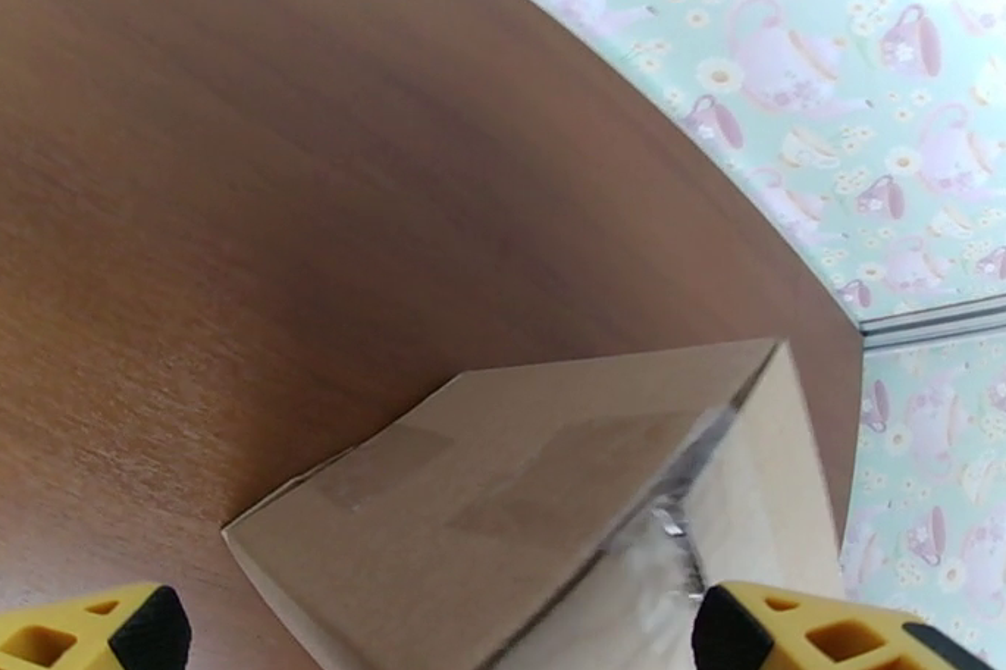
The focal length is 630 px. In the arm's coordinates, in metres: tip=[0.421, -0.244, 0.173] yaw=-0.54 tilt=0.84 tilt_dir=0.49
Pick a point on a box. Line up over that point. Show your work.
Box: at (475, 601)
Going straight down, the gripper lands at: (254, 517)
Gap right in the image: about 0.011 m
Gap up in the image: about -0.001 m
Image right, in the arm's axes = (cos(yaw), sin(yaw)) = (cos(-0.54), sin(-0.54)) = (0.858, -0.514)
Image up, in the arm's axes = (-sin(yaw), cos(yaw)) = (0.514, 0.858)
Move = gap right * image right + gap up * image up = 0.011 * (0.858, -0.514) + (-0.001) * (0.514, 0.858) = (0.009, -0.007) m
Goal = tip + move = (0.421, -0.244) + (0.009, -0.007) = (0.430, -0.251) m
Length of the move = sqrt(0.009^2 + (-0.007)^2) = 0.011 m
Lined up already (within 0.02 m)? 0.011 < 0.02, so yes
